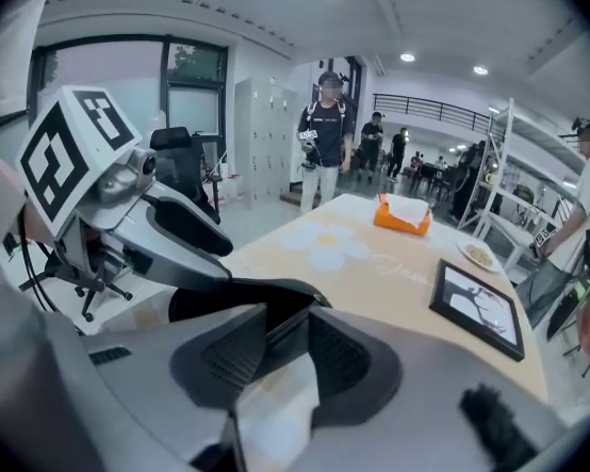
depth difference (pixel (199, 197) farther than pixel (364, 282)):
1.09 m.
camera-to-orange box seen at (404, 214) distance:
0.37 m.
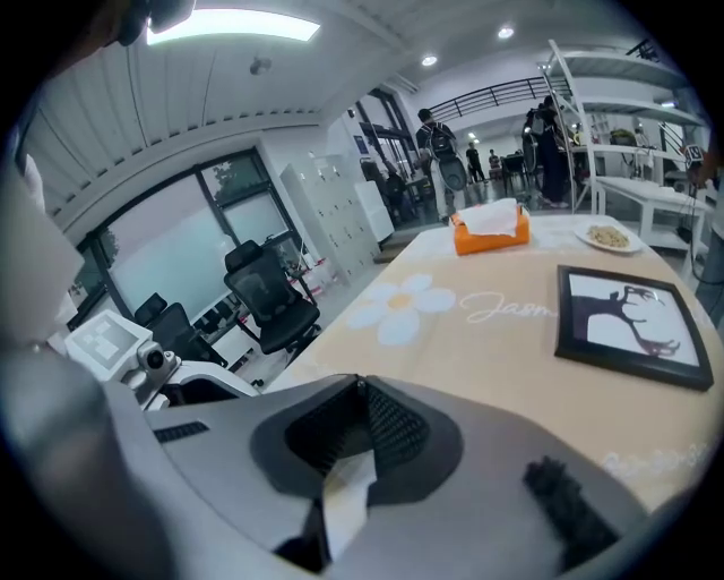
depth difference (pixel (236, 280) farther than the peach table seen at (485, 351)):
1.10 m.
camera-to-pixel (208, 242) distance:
1.73 m.
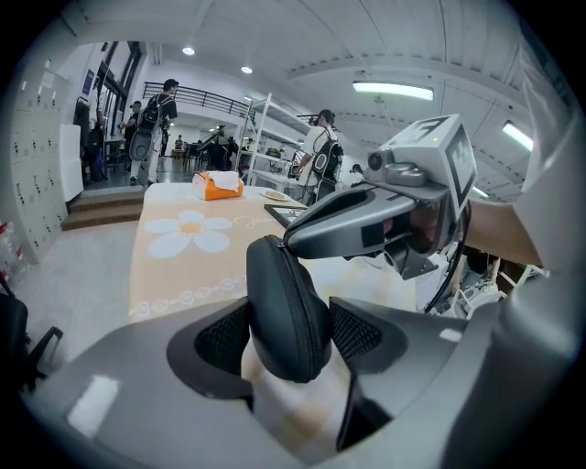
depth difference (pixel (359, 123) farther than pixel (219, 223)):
2.74 m.
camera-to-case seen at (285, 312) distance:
0.09 m.
